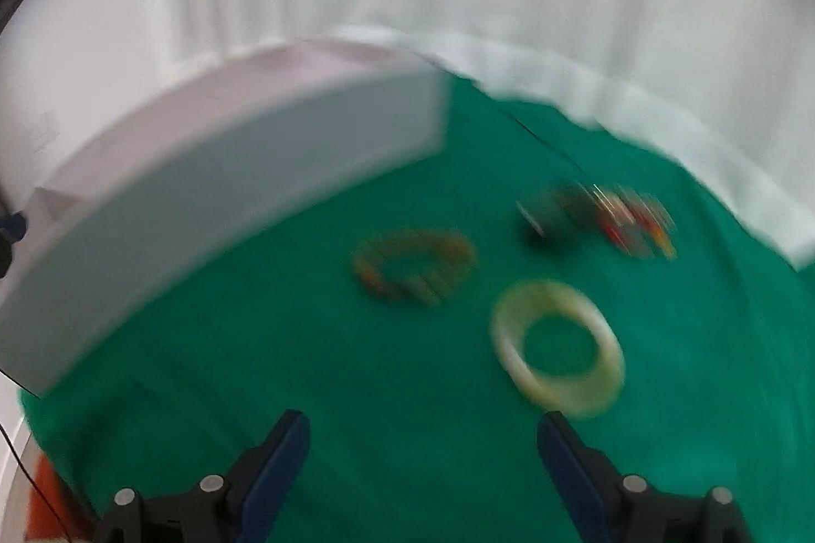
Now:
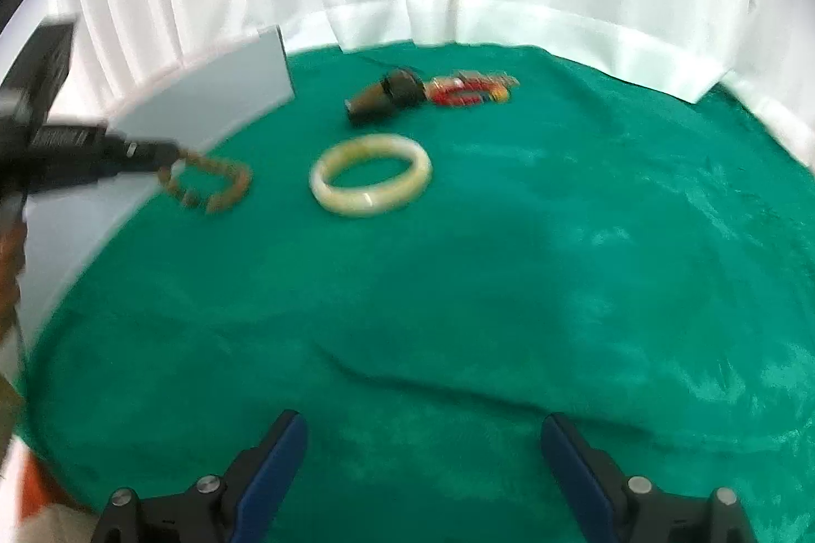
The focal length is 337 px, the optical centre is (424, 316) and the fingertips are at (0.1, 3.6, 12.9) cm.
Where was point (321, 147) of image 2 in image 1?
[499, 275]
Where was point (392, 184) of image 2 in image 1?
[587, 381]
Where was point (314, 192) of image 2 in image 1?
[506, 362]
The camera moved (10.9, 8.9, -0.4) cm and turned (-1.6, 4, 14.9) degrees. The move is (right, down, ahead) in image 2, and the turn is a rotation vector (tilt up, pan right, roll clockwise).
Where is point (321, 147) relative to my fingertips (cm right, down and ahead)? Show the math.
In image 1: (499, 275)
Lens distortion: too large to triangulate
Estimated depth ≈ 24.2 cm
Right of the camera ≈ -8.4 cm
Down from the camera ≈ -13.9 cm
From the fingertips = (right, down, depth) - fingertips = (-8.4, -13.9, 24.2) - (0.1, 3.6, 12.9) = (-8.5, -17.5, 11.3) cm
Between the fingers? no
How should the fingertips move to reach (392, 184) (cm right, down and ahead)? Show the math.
In image 1: (587, 381)
Lens distortion: too large to triangulate
Estimated depth ≈ 18.7 cm
Right of the camera ≈ -1.9 cm
Down from the camera ≈ -7.8 cm
From the fingertips = (right, down, depth) - fingertips = (-1.9, -7.8, 18.7) - (0.1, 3.6, 12.9) = (-2.0, -11.4, 5.8) cm
Between the fingers? no
